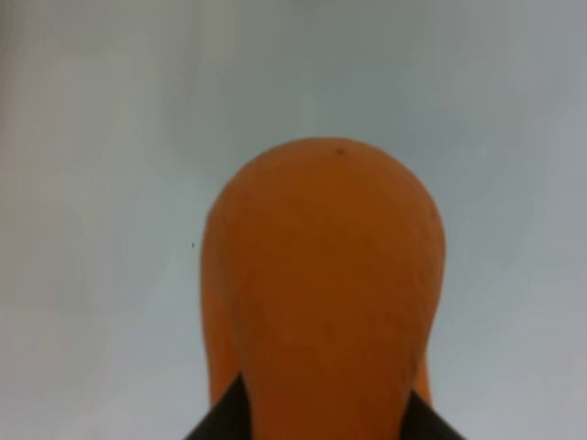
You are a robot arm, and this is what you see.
Prompt: What's the distance to point (241,126) from the camera position? Answer in cm. Round it. Digits only.
Response: 26

Prompt: Point (507,170) is less than 10 centimetres from camera, true?
Response: No

Prompt: Distance, point (23,369) to point (241,126)? Answer in cm. Round it. Digits only.
Response: 16

Prompt: How far does the camera sit from point (23,369)? Answer in cm. Round it. Digits only.
Response: 28

Prompt: Can you tell if point (543,143) is more than 12 centimetres away from the camera?
Response: Yes

Prompt: How far into the scene is point (530,302), counting from the camera? Answer in cm. Round it. Digits only.
Response: 27

Prompt: Quick one: depth of point (467,420)? Answer in cm. Round it. Digits only.
Response: 28

